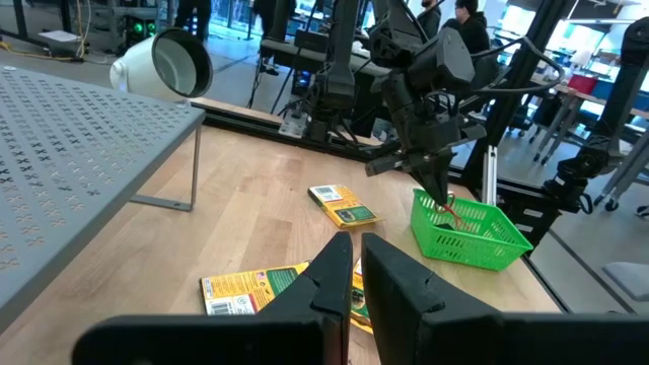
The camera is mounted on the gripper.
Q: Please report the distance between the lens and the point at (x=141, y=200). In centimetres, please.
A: 42.0 cm
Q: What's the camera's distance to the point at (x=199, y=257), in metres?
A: 0.361 m
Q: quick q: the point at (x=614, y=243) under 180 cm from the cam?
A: no
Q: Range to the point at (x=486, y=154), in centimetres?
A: 70.3 cm
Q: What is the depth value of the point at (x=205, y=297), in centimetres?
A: 30.4 cm
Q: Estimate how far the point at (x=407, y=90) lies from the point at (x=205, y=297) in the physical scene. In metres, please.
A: 0.366 m
